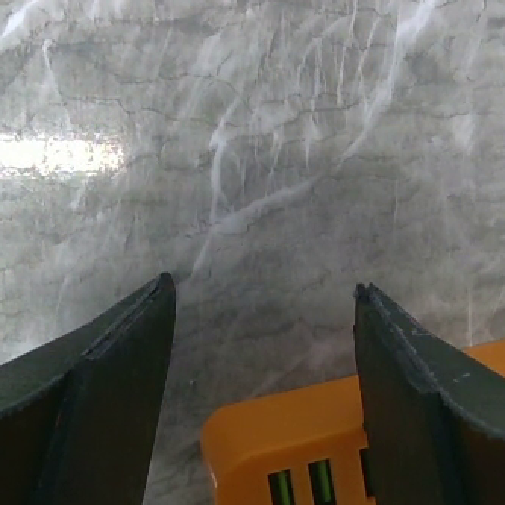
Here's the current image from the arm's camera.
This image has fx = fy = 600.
**Are the gripper fingertips closer than 2 in to the orange power strip at pixel (285, 452)?
[a] No
[b] Yes**
b

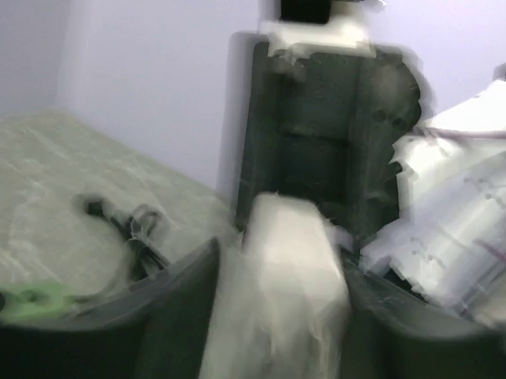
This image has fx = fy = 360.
**Are the gripper fingertips closer than 7 in to the green power strip at pixel (43, 301)?
[a] Yes
[b] No**
b

